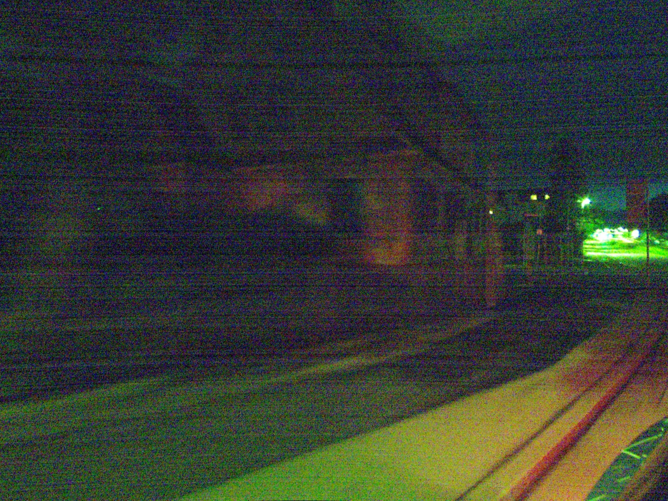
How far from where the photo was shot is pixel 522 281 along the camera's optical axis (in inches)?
692

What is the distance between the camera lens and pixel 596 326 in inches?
312

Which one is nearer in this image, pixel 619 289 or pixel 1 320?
pixel 1 320

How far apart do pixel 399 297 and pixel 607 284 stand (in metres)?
11.7

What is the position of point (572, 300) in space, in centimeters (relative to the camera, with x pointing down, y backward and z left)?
(127, -1143, -624)

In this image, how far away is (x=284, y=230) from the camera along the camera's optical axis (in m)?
11.5

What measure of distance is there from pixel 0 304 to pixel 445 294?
8.41m

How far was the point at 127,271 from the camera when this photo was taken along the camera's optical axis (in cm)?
1108

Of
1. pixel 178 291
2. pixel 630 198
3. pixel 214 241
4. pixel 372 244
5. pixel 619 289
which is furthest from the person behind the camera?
pixel 630 198

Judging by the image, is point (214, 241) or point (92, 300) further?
point (214, 241)

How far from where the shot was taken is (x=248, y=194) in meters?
15.2

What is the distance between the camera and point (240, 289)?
27.8 feet

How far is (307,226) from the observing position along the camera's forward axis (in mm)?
11916

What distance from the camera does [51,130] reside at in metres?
5.39

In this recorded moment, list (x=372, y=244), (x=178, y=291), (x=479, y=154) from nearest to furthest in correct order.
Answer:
1. (x=178, y=291)
2. (x=372, y=244)
3. (x=479, y=154)

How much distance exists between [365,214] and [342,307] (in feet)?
20.5

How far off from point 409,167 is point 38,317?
996 cm

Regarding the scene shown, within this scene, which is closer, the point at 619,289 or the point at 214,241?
the point at 214,241

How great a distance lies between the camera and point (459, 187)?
59.8ft

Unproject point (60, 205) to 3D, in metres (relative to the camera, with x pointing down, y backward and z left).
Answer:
(-0.60, -5.48, 3.79)

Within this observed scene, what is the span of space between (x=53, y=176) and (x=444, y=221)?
43.8 ft

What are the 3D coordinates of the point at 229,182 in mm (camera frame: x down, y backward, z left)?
(-2505, -15577, 3992)

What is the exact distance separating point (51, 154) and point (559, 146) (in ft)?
291
